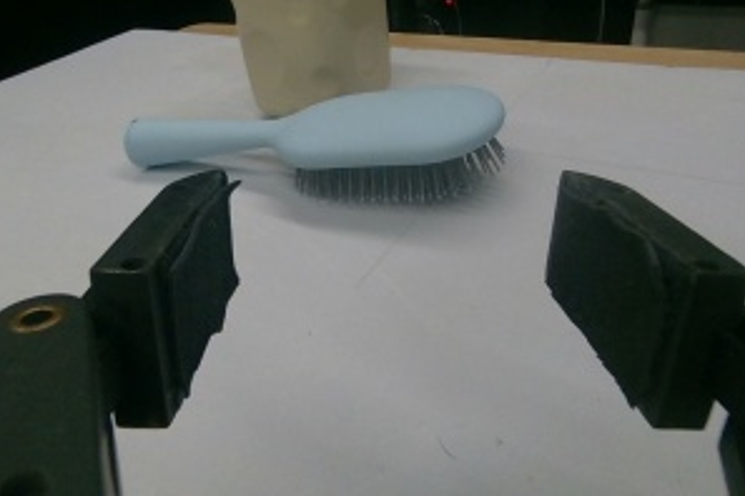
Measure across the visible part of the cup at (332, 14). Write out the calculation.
True size ≈ 9.7 cm
Opposite edges: (239, 37), (385, 2)
Size in the image = sqrt((385 - 239)^2 + (37 - 2)^2) = 150 px
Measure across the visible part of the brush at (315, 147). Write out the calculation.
True size ≈ 4.8 cm
Opposite edges: (313, 107), (319, 197)
Size in the image = sqrt((319 - 313)^2 + (197 - 107)^2) = 90 px
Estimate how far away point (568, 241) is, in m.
0.098
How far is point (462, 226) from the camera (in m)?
0.253
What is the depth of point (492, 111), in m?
0.251
